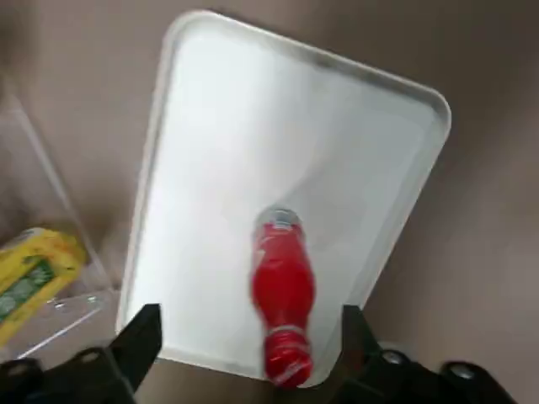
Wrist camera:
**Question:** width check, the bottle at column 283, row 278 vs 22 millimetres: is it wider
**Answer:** yes

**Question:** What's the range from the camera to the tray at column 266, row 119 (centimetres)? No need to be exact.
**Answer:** Relative to the camera, the tray at column 266, row 119 sits at a depth of 31 centimetres.

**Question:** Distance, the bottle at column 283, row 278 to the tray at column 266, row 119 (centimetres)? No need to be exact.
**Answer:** The vector from the bottle at column 283, row 278 to the tray at column 266, row 119 has a length of 15 centimetres.

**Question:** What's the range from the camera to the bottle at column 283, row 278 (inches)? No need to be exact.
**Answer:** In this image, the depth of the bottle at column 283, row 278 is roughly 10 inches.

